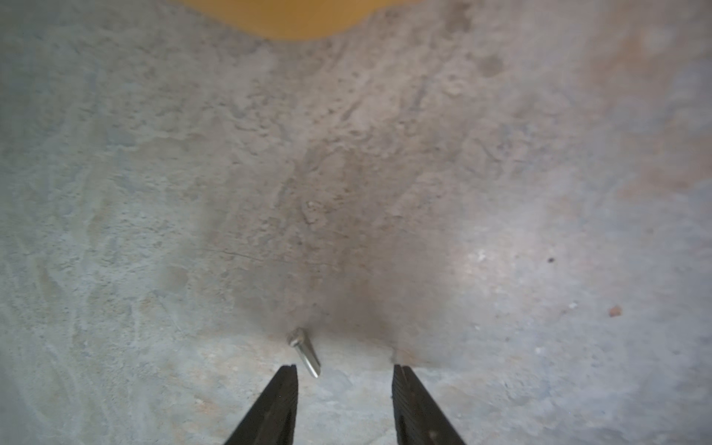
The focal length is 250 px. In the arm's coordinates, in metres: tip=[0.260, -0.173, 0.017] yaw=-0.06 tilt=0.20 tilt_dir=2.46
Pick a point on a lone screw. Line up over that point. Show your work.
Lone screw: pixel (306, 352)
Spot straight below the gripper: (351, 354)
Error right in the image ≈ -0.020 m
Error up in the image ≈ -0.003 m
Image right, in the arm's axes = (cos(yaw), sin(yaw)) = (cos(-0.06), sin(-0.06)) = (0.998, -0.060)
Image up, in the arm's axes = (-sin(yaw), cos(yaw)) = (0.060, 0.998)
Move = error right × image right + error up × image up = -0.020 × (0.998, -0.060) + (-0.003) × (0.060, 0.998) = (-0.020, -0.002) m
Target = tip + move = (0.260, -0.173) + (-0.020, -0.002) = (0.240, -0.175) m
Length of the move = √((-0.020)² + (-0.002)²) = 0.02010 m
Lined up before the move (within 0.02 m)? 0.02010 ≥ 0.02, so no
